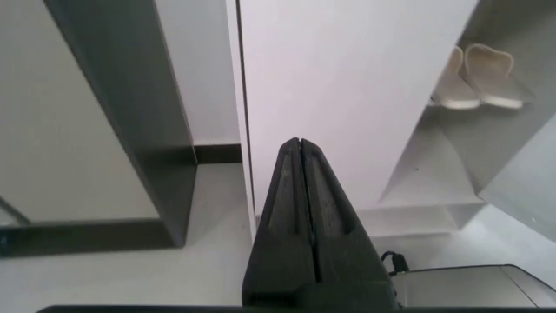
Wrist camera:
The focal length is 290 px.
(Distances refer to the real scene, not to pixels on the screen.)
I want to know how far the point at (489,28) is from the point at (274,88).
58.5 cm.

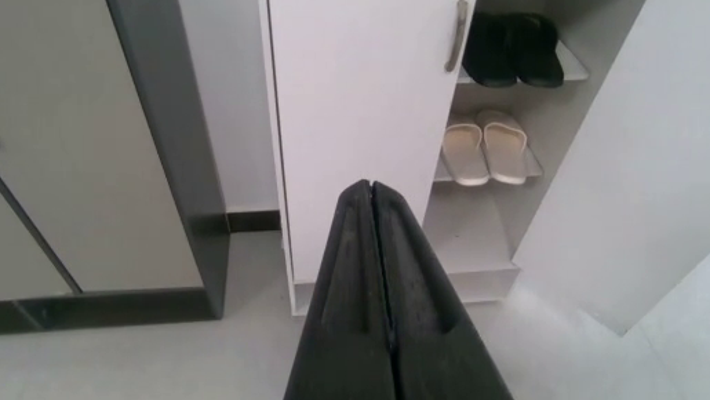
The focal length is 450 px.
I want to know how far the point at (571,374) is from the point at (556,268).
28.3 cm.

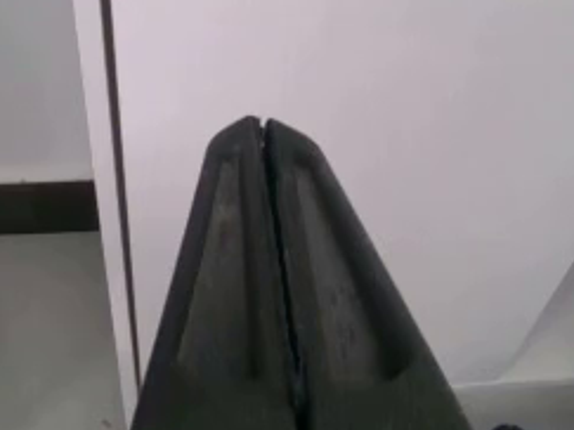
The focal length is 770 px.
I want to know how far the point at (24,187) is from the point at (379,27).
57.2 cm.

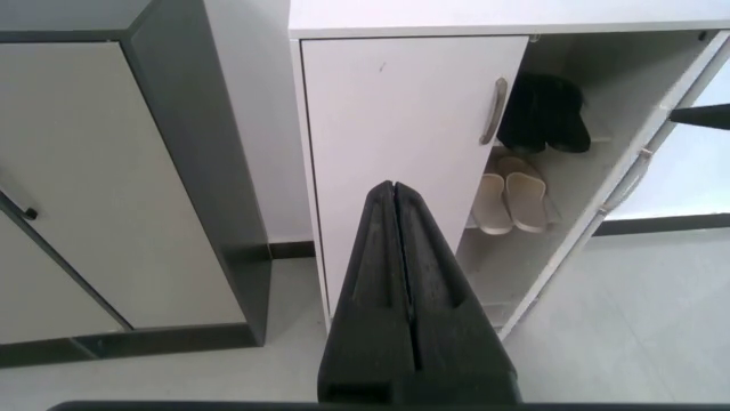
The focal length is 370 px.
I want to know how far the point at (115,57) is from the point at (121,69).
1.4 cm.

